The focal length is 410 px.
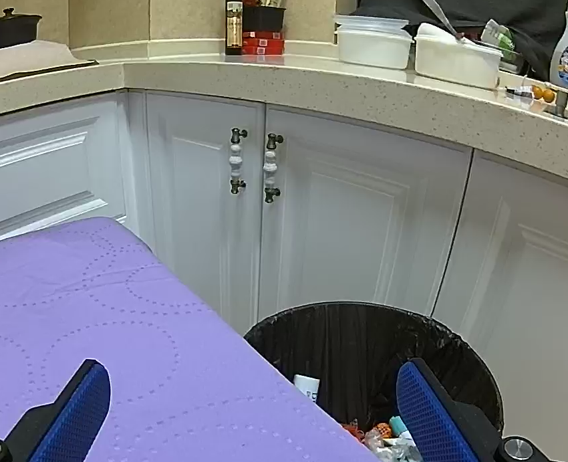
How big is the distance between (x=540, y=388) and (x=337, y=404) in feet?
1.052

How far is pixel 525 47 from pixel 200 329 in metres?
0.966

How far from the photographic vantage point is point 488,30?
82.1 centimetres

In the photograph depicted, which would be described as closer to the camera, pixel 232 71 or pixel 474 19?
pixel 232 71

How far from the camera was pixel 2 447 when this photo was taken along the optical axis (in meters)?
0.061

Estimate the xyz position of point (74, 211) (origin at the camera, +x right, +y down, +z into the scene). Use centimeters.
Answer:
(-47.3, -5.0, 84.9)

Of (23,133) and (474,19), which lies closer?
(23,133)

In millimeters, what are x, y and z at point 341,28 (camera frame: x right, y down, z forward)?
(136, -465, 861)

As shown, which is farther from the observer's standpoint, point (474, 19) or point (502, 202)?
point (474, 19)

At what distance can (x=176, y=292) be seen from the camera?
35.6cm

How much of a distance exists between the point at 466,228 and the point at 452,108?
16.5cm

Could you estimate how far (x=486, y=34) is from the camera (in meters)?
0.831

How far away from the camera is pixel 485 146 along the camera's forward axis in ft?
1.450

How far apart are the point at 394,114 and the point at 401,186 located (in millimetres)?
107

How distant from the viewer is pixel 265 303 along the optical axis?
32.26 inches

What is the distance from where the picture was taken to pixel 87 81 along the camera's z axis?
2.489ft

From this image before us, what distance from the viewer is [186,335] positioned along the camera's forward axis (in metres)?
0.303
